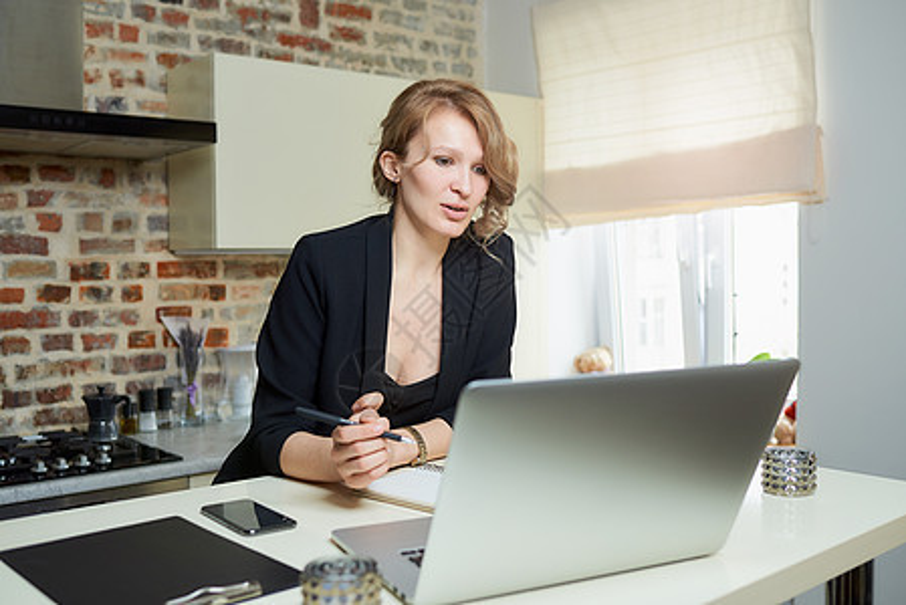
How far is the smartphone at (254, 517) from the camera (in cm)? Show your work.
Opposite edges: (200, 510), (296, 525)
Physical size across the line of sight: about 13.5 cm
Apparent size = sqrt((296 - 200)^2 + (525 - 510)^2) = 97 px
Focal length: about 940 px
Depth = focal length * physical size / apparent size = 940 * 13.5 / 97 = 130.8 cm
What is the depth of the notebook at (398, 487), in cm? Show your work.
Opposite edges: (363, 490), (434, 507)
Physical size across the line of sight: about 11.3 cm
Apparent size = sqrt((434 - 363)^2 + (507 - 490)^2) = 73 px
Depth = focal length * physical size / apparent size = 940 * 11.3 / 73 = 145.5 cm
